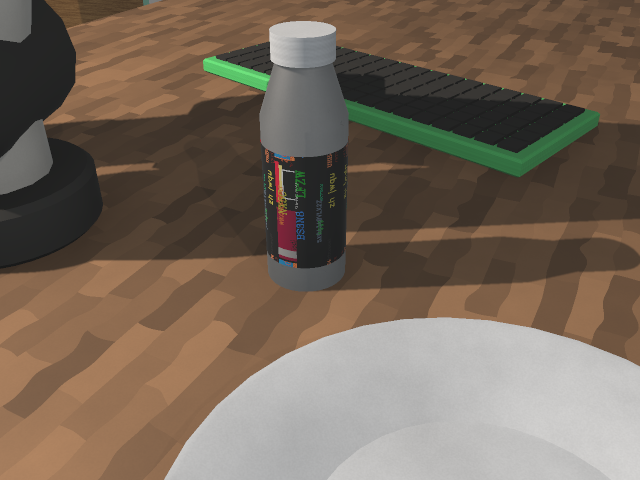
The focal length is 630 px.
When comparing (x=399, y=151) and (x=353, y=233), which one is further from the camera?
(x=399, y=151)

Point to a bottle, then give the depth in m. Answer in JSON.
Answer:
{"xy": [304, 158], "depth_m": 0.293}

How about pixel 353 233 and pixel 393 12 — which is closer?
pixel 353 233

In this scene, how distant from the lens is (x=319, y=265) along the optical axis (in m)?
0.327

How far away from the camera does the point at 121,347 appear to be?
0.298 meters

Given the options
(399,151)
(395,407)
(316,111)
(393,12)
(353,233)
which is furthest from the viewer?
(393,12)

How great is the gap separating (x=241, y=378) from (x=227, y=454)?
0.185ft

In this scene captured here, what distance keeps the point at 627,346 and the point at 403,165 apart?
21.4 cm

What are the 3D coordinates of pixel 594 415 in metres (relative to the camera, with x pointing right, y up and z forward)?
(0.107, -0.069, 0.248)

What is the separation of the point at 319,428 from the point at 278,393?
2.1cm

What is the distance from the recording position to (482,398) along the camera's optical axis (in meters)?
0.259

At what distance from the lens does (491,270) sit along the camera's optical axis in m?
0.350

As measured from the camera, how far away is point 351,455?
240mm

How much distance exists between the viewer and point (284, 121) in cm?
28.7

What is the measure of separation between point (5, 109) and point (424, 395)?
24.1cm

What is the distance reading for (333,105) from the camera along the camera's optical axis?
11.38 inches

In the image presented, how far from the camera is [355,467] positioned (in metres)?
0.235

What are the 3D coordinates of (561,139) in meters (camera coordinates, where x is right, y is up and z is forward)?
(0.182, 0.076, 0.476)
